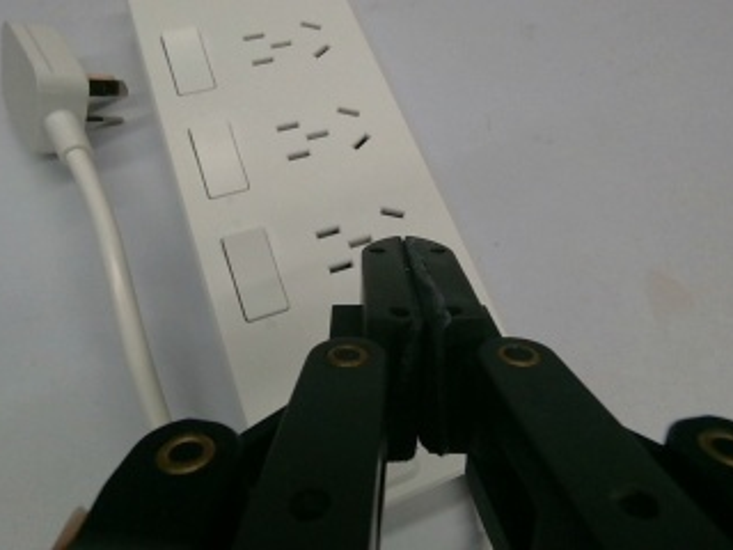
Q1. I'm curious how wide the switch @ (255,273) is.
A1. 0.5 inches

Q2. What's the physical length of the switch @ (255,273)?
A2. 1.1 inches

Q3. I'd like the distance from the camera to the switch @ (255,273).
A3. 6.0 inches

